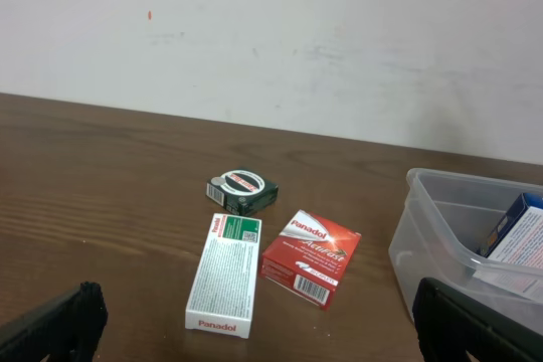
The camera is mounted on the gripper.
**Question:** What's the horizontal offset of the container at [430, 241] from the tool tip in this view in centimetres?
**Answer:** Right by 14.5 cm

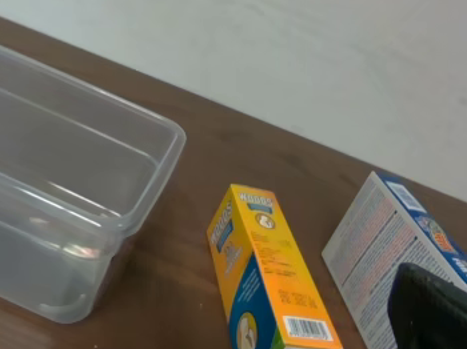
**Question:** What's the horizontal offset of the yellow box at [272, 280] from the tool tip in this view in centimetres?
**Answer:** Right by 6.1 cm

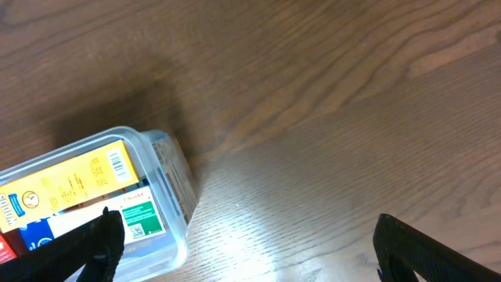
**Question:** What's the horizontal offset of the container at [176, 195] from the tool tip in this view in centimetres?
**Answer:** Left by 6.9 cm

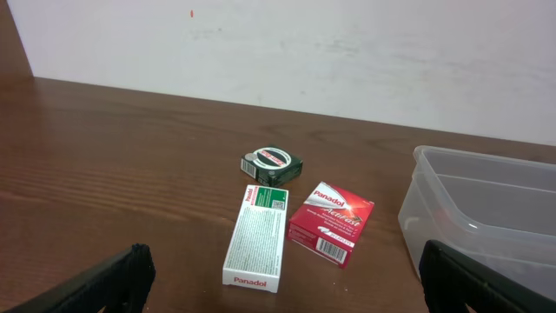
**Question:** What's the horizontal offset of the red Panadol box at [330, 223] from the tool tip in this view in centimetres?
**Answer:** Right by 5.4 cm

